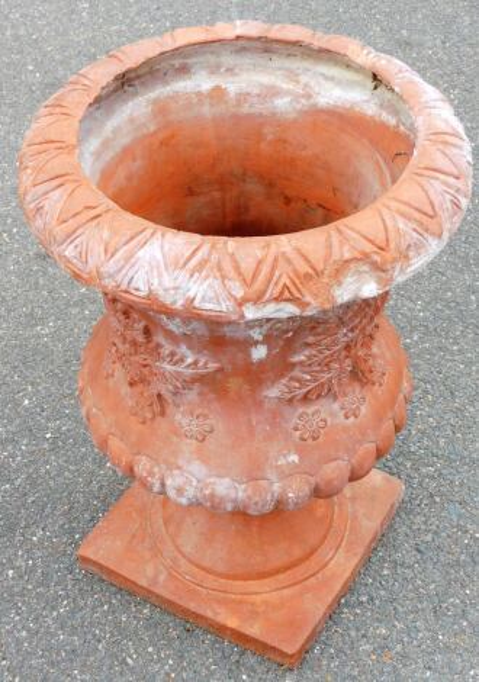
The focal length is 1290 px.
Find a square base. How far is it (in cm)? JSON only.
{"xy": [232, 610], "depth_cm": 184.1}
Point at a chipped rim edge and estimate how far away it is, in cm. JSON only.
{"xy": [328, 240], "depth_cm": 141.6}
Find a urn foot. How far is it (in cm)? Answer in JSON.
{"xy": [244, 560], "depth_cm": 186.5}
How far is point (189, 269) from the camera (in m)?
1.405
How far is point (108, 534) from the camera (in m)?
1.940
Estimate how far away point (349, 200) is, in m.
1.749
